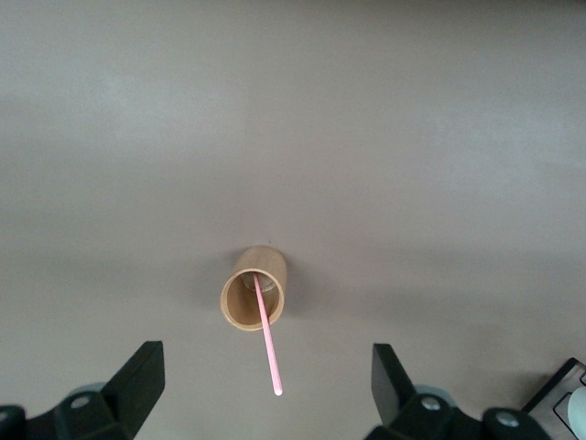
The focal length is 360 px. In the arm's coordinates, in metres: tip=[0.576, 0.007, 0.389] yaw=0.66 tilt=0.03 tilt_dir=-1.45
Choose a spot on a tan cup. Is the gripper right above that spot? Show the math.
Tan cup: at (239, 302)
Where the gripper would land: (289, 224)
Offset right in the picture ≈ -0.069 m
Offset up in the picture ≈ -0.093 m
Picture right, in the arm's axes = (cos(yaw), sin(yaw)) = (cos(0.66), sin(0.66)) = (0.790, 0.613)
Picture up, in the arm's axes = (-sin(yaw), cos(yaw)) = (-0.613, 0.790)
Move = offset right × picture right + offset up × picture up = -0.069 × (0.790, 0.613) + (-0.093) × (-0.613, 0.790) = (0.002, -0.116) m
Goal = tip + move = (0.576, 0.007) + (0.002, -0.116) = (0.578, -0.109) m
Distance to move = √(0.002² + (-0.116)²) = 0.116 m
Lined up (within 0.02 m)? 0.116 ≥ 0.02, so no
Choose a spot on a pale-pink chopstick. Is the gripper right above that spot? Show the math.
Pale-pink chopstick: at (276, 368)
Where the gripper would land: (289, 224)
Offset right in the picture ≈ -0.013 m
Offset up in the picture ≈ -0.124 m
Picture right, in the arm's axes = (cos(yaw), sin(yaw)) = (cos(0.66), sin(0.66)) = (0.790, 0.613)
Picture up, in the arm's axes = (-sin(yaw), cos(yaw)) = (-0.613, 0.790)
Move = offset right × picture right + offset up × picture up = -0.013 × (0.790, 0.613) + (-0.124) × (-0.613, 0.790) = (0.066, -0.106) m
Goal = tip + move = (0.576, 0.007) + (0.066, -0.106) = (0.642, -0.099) m
Distance to move = √(0.066² + (-0.106)²) = 0.125 m
Lined up (within 0.02 m)? 0.125 ≥ 0.02, so no
